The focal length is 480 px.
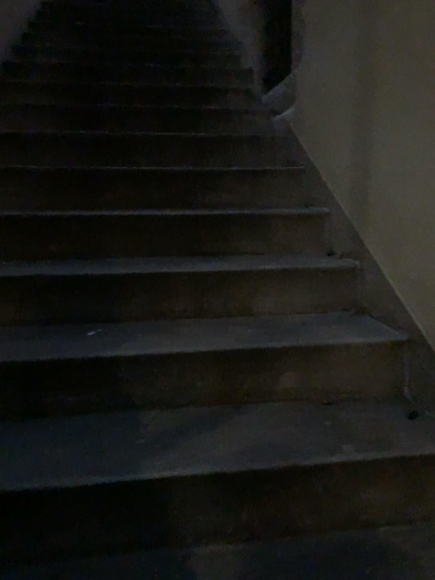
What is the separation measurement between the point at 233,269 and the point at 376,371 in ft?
1.91

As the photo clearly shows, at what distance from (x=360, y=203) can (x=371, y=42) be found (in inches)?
20.9

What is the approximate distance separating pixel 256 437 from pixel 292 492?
16 centimetres

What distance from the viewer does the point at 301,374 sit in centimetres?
143

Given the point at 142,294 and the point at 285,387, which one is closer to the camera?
the point at 285,387

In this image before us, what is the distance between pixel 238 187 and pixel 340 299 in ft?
2.66

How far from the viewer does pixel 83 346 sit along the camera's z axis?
1388 mm

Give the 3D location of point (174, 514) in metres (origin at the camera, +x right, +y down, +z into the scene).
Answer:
(-0.10, 0.51, 1.10)

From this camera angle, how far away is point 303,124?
2344 millimetres

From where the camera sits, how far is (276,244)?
1.98 metres

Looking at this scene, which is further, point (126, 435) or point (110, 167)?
point (110, 167)

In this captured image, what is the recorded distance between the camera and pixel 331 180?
2.03 meters

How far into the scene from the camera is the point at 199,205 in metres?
2.11

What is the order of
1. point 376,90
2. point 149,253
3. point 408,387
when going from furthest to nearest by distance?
point 149,253 > point 376,90 > point 408,387

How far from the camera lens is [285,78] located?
2674mm

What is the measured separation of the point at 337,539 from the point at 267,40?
10.2ft

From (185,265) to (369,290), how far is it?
25.7 inches

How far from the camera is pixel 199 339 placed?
1454mm

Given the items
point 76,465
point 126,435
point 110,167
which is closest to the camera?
point 76,465

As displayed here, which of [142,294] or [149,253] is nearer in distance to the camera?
[142,294]

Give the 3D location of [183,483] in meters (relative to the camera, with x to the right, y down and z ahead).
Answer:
(-0.08, 0.43, 1.08)

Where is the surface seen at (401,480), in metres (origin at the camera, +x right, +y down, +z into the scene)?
(0.44, 0.46, 1.16)

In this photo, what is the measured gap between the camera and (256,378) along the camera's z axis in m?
1.41
